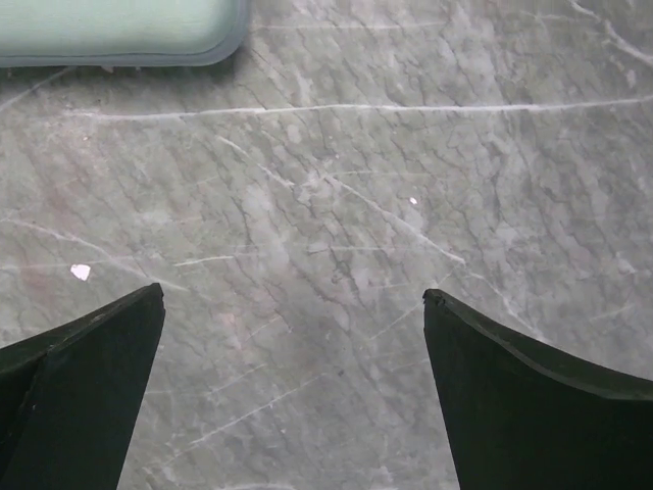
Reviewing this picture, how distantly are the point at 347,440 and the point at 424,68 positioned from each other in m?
0.216

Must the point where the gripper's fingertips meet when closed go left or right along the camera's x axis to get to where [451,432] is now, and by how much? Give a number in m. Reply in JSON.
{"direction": "right", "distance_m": 0.047}

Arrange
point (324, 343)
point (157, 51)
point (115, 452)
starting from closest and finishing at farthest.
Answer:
point (115, 452) < point (157, 51) < point (324, 343)

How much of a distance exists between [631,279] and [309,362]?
0.198 metres

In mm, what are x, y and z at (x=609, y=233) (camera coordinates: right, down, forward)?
(164, -7, 263)

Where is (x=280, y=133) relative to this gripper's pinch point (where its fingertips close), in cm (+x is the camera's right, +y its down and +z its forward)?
(-1.2, -7.6, 8.0)

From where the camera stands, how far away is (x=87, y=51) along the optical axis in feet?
0.568

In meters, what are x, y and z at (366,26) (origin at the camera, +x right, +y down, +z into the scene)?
(0.020, -0.111, 0.225)

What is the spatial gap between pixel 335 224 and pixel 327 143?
0.141 ft

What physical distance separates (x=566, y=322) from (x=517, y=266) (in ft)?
0.159

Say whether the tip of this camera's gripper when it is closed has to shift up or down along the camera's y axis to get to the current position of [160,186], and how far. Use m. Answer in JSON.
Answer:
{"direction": "up", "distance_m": 0.048}

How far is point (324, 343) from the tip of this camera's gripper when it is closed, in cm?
11.2

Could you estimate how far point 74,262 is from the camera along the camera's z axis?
22.7 cm

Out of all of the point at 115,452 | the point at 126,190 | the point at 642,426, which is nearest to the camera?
the point at 642,426

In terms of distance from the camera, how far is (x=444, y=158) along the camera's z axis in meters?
0.243

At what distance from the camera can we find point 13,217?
0.220 meters

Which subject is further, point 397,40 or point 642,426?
point 397,40

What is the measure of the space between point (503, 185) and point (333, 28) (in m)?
0.125

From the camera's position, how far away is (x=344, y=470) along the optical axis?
0.886 ft

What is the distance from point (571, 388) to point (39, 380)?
0.093 meters

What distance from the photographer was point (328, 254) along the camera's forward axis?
244 mm

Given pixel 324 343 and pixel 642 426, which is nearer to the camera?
pixel 642 426

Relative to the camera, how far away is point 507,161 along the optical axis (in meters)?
0.247

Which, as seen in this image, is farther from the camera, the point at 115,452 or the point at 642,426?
the point at 115,452

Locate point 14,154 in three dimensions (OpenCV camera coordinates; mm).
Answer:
(-157, -46, 214)

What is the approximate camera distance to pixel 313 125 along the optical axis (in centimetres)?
23.1

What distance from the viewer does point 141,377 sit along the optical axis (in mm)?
131
